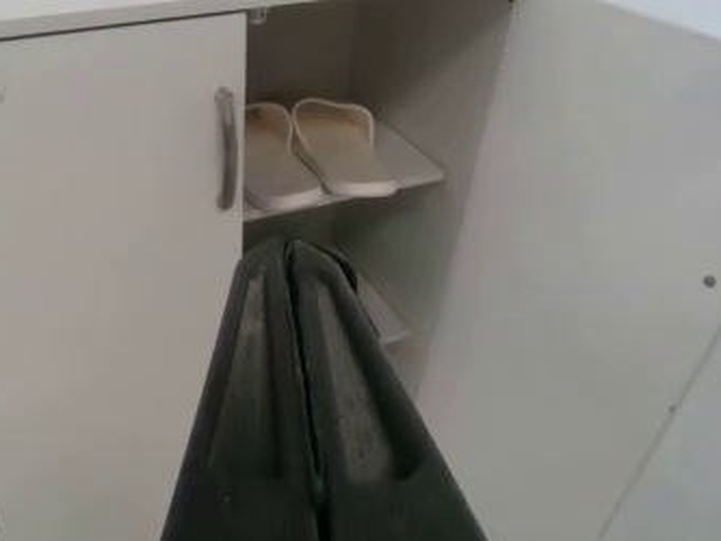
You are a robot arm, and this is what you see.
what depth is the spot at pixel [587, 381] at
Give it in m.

About 0.710 meters.

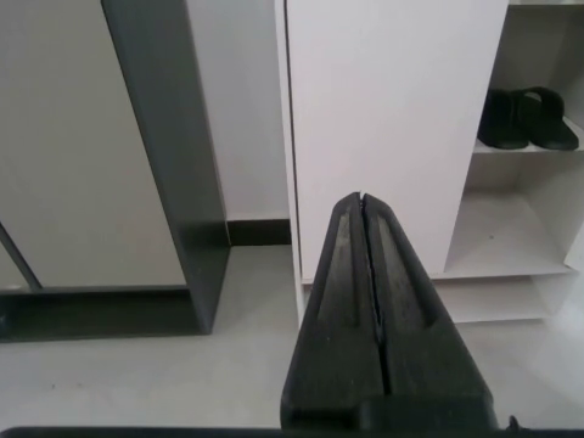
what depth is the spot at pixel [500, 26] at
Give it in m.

About 0.485 meters.

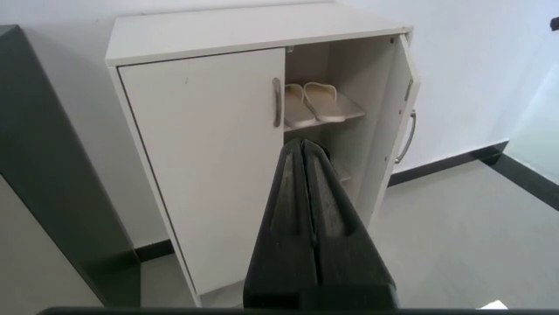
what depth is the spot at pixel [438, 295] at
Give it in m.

About 1.108 meters.

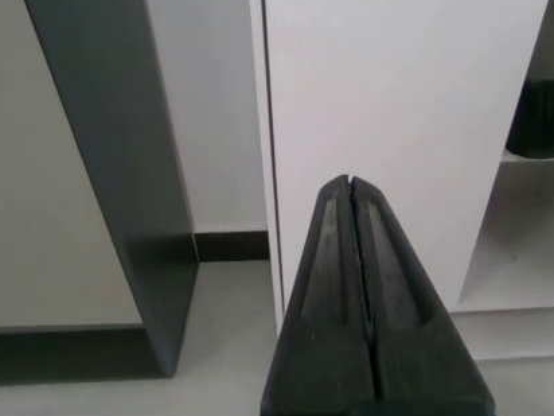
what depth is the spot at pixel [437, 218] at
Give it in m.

About 0.576 meters.

